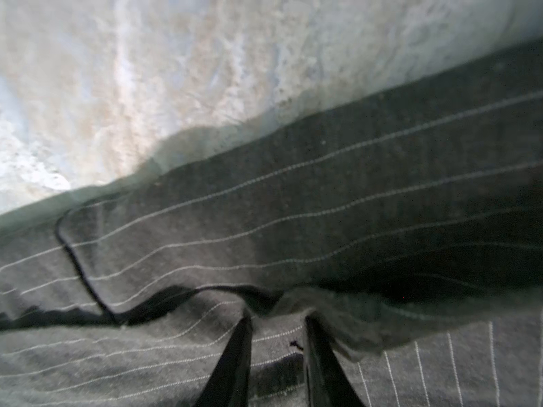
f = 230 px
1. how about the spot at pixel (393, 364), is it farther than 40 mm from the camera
Yes.
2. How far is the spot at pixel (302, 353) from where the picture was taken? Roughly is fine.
Around 93 mm.
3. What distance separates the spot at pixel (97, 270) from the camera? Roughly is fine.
Around 81 mm.
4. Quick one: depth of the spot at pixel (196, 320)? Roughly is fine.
Around 87 mm.
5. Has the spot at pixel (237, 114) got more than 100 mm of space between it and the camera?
No.
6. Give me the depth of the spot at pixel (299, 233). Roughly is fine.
Around 69 mm.
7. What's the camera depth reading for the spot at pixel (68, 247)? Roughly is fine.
Around 83 mm.
